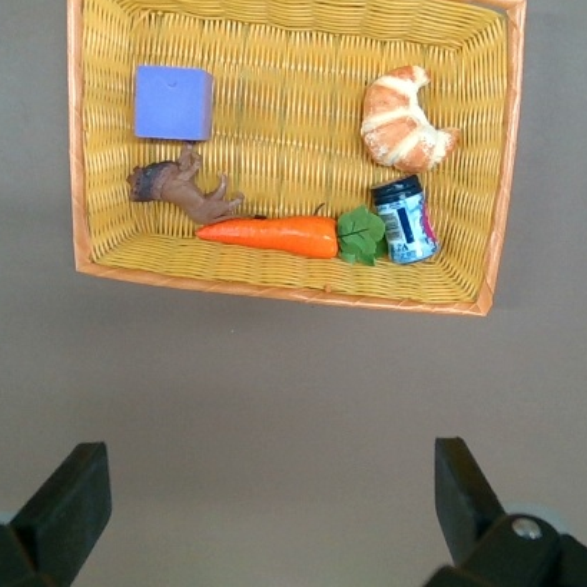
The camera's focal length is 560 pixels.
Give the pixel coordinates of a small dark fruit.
I don't see a small dark fruit.
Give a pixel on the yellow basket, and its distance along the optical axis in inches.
(478, 158), 20.5 in
